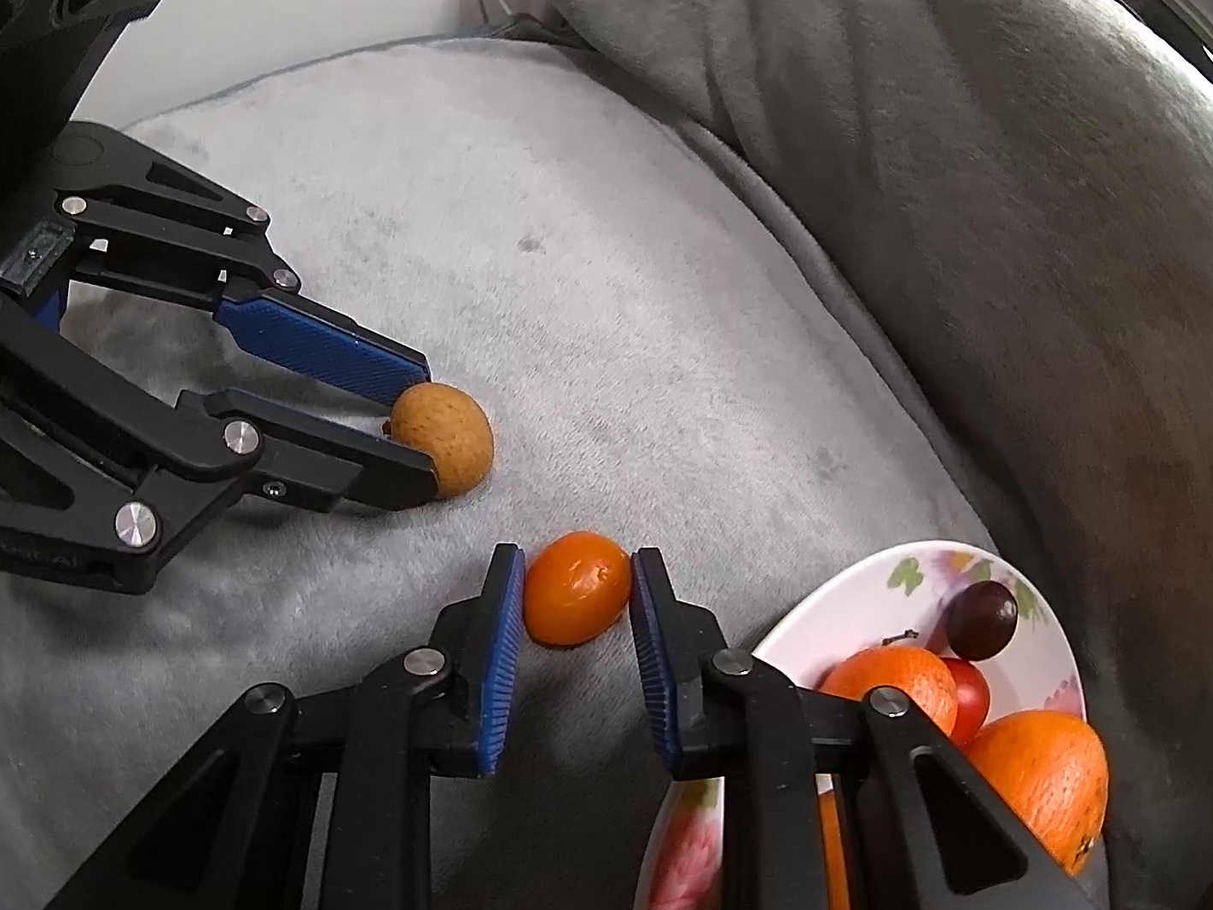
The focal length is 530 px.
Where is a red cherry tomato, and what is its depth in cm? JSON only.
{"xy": [578, 582], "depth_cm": 11.4}
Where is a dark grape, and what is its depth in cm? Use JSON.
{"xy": [982, 616], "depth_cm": 10.5}
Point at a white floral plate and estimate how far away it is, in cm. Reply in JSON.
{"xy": [891, 593], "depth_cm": 11.6}
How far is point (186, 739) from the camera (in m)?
0.086
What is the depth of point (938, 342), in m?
0.168
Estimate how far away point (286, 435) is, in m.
0.093
